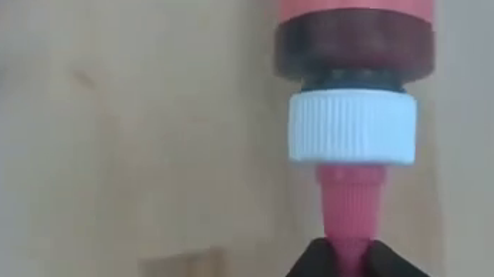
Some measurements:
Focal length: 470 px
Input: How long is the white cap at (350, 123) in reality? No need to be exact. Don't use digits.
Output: twenty-six millimetres
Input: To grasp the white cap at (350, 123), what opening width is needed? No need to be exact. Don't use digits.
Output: fourteen millimetres
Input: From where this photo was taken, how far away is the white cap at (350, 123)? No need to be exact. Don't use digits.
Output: eighty-nine millimetres
